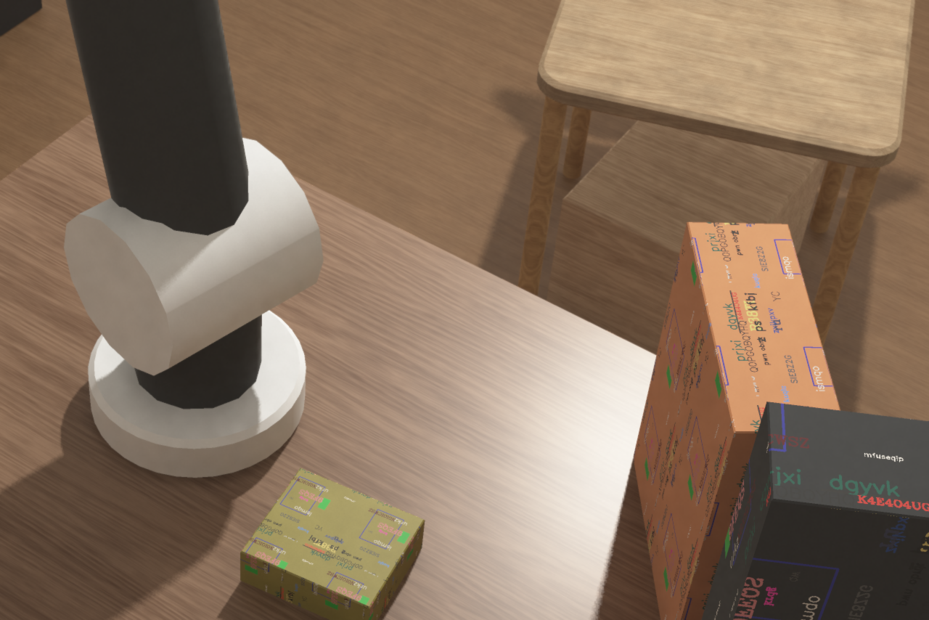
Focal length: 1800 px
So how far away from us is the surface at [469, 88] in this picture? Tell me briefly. The range from the camera to the surface at [469, 88] is 112.9 inches.
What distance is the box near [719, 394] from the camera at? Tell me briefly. The distance between the lens and the box near [719, 394] is 36.6 inches.
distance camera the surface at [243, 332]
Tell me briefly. Looking through the camera, the surface at [243, 332] is about 42.5 inches away.
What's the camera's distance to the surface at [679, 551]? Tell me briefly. The z-distance from the camera to the surface at [679, 551] is 40.0 inches.
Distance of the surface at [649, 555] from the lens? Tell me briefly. From the lens, the surface at [649, 555] is about 43.1 inches away.
